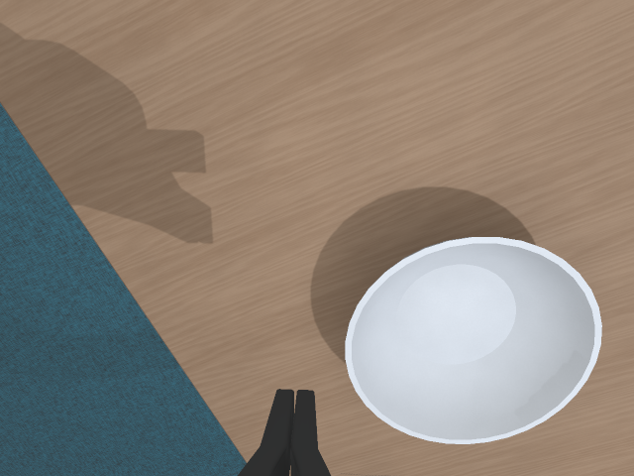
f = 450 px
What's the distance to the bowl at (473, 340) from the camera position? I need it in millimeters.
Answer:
That's 244 millimeters.
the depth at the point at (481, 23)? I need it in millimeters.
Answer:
Its depth is about 188 millimeters.
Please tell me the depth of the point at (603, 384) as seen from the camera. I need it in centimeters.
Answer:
The point at (603, 384) sits about 25.6 centimeters away.
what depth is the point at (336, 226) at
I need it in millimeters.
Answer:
The depth is 226 millimeters.
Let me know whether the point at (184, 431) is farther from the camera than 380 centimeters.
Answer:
no
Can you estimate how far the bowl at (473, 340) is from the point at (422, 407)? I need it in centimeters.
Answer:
Roughly 4.5 centimeters.
